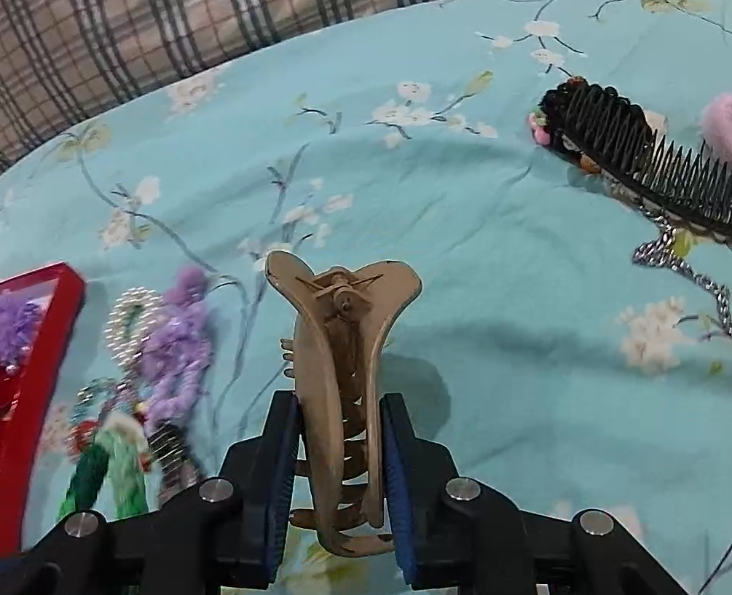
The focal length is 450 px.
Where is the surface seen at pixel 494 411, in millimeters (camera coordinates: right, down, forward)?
(49, 43, 164)

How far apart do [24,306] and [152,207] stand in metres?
0.142

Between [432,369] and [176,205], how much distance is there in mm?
242

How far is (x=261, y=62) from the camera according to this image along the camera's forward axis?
1.191 ft

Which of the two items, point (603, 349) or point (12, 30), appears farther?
point (12, 30)

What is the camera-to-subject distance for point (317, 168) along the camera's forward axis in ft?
0.900

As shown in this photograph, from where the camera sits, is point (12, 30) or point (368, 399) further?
point (12, 30)

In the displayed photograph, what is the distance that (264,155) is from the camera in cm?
30.2

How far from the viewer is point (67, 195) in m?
0.363

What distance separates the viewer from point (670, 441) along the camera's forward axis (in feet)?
0.427

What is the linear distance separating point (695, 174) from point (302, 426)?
215 millimetres

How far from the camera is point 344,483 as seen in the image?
0.116 meters

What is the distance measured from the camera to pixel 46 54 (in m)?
0.335

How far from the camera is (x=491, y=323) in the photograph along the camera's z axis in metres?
0.184

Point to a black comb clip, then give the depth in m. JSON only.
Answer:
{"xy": [682, 168], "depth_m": 0.180}

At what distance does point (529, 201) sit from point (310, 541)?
0.600 ft

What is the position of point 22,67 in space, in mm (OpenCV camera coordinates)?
(-373, -255, 339)
